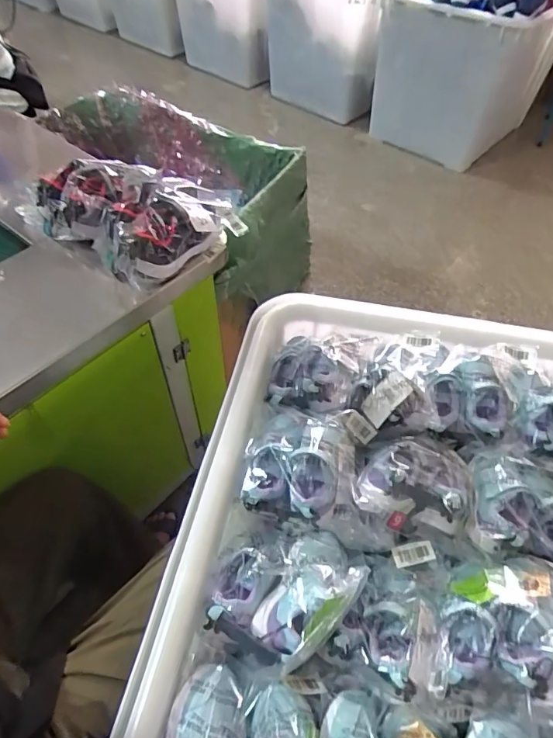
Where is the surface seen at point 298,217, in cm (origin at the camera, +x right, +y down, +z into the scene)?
(6.0, -41.8, 122.3)

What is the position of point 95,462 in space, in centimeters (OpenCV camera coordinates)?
(-46.0, 23.8, 111.3)

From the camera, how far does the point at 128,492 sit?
1.16 metres

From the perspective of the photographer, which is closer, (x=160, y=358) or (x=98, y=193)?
(x=98, y=193)

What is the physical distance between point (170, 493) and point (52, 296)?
25.74 inches

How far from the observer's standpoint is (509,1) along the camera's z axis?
69.24 inches

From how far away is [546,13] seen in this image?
1815 millimetres

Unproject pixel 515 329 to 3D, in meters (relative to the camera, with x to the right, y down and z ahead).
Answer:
(0.395, -0.065, 0.729)

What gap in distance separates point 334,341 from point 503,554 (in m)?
0.37

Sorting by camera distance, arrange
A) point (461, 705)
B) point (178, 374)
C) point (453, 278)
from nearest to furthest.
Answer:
point (461, 705) < point (178, 374) < point (453, 278)

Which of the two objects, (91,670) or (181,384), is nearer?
(91,670)

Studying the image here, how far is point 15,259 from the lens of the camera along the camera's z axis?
723 mm

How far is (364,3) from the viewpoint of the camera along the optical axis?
2.03 metres

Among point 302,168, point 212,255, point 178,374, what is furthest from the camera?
point 302,168

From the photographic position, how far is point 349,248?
6.412ft

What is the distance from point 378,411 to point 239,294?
565 mm

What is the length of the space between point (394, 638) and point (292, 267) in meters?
1.03

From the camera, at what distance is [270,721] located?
0.43 m

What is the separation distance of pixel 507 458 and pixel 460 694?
29.2 cm

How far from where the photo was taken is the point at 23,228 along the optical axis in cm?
76.8

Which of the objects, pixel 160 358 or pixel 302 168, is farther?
pixel 302 168

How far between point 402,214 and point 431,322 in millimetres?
1513

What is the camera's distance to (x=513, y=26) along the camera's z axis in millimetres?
1810
